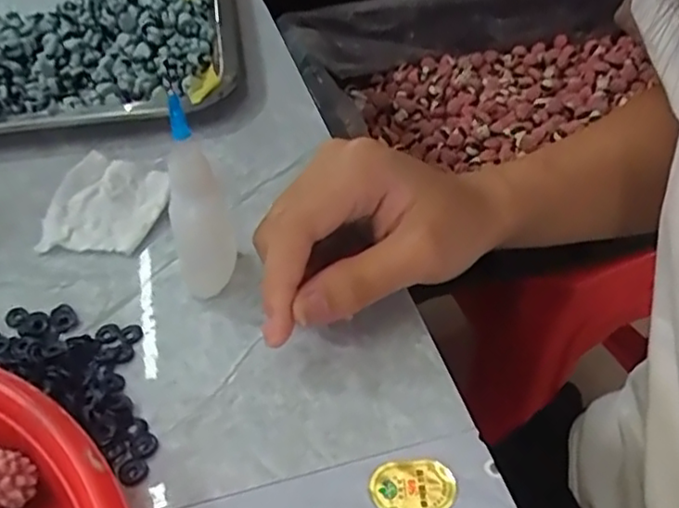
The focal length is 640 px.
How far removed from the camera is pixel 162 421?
232 millimetres

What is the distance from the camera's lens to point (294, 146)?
36.3cm

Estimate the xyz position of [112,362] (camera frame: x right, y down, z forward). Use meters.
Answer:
(-0.088, 0.042, 0.250)

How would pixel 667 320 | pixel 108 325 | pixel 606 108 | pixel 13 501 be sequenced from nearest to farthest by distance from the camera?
pixel 13 501 < pixel 108 325 < pixel 667 320 < pixel 606 108

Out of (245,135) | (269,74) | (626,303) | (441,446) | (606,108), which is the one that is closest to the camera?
(441,446)

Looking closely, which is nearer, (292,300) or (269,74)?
(292,300)

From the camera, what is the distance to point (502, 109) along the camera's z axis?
0.78 metres

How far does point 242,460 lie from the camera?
0.22m

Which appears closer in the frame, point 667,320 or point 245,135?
point 667,320

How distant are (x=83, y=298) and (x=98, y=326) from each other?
1.9 centimetres

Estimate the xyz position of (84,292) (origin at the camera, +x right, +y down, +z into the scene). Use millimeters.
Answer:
(-111, 17, 280)

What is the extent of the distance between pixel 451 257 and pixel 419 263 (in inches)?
0.64

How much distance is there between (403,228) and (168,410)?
110 millimetres

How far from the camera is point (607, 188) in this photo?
0.33 m

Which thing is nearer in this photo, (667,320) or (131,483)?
(131,483)

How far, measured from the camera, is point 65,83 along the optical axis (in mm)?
384

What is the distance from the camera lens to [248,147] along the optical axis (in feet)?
1.18

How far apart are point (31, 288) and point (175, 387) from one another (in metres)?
0.09

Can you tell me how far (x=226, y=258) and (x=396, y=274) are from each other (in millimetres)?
79

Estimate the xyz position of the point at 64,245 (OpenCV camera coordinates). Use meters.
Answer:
(-0.127, -0.004, 0.297)

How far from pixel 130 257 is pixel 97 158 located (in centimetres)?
7.4

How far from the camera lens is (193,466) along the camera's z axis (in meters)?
0.22

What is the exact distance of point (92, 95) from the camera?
0.39 meters
